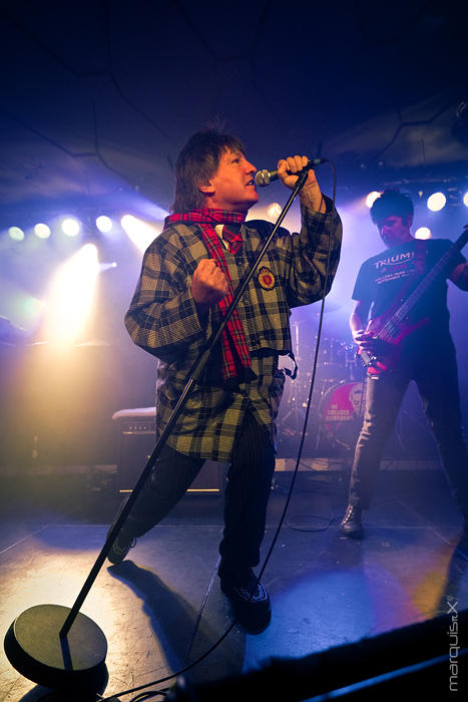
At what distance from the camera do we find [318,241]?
4.78 feet

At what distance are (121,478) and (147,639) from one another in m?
1.84

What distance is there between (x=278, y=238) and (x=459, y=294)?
182 inches

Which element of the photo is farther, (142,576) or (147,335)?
(142,576)

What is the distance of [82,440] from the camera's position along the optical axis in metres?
4.45

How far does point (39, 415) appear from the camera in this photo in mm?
4441

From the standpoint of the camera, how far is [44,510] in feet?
9.73

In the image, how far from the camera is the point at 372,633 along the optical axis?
132 centimetres

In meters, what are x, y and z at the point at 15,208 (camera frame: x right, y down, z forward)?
(-3.33, -2.17, 5.30)

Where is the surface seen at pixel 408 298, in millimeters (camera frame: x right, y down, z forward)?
(1263, -381, 2521)

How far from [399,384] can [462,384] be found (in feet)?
10.8

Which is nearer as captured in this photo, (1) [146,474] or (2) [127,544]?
(1) [146,474]

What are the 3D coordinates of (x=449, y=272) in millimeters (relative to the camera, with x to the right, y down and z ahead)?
(1489, -544, 2406)

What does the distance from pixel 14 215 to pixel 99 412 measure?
135 inches

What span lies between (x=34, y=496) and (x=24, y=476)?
884 millimetres

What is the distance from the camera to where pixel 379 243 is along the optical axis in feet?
17.8

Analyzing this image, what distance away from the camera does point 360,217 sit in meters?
5.29

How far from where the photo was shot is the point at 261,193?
16.6 feet

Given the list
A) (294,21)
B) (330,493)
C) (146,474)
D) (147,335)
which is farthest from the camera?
(330,493)

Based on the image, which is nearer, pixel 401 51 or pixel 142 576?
pixel 142 576

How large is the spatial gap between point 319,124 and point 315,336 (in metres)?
2.58

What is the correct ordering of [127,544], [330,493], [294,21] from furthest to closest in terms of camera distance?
[330,493] > [294,21] > [127,544]

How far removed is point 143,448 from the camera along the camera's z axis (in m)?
3.07
